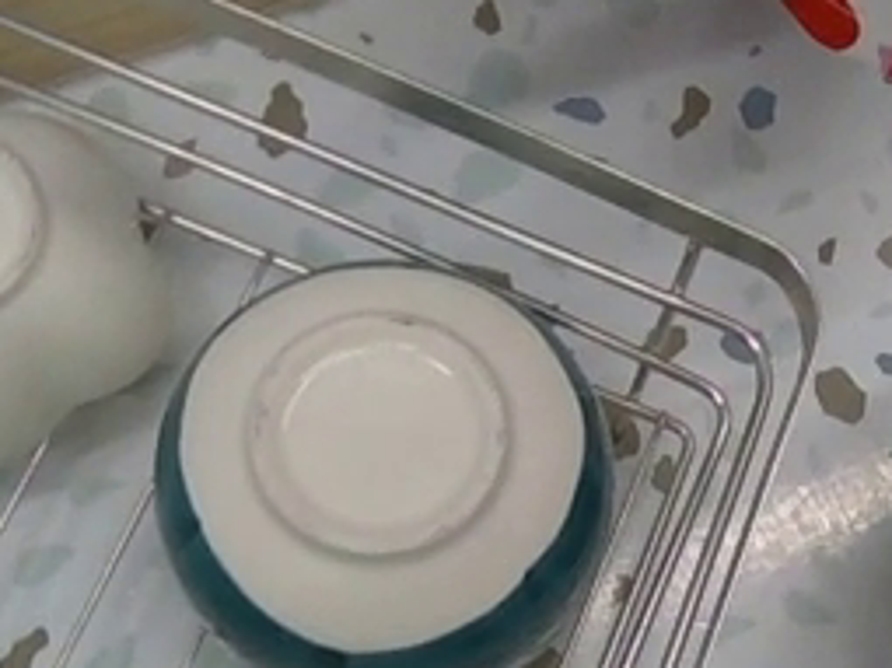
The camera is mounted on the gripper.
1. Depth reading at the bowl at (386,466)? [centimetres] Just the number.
30.2
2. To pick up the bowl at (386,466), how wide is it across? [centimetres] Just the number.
10.4
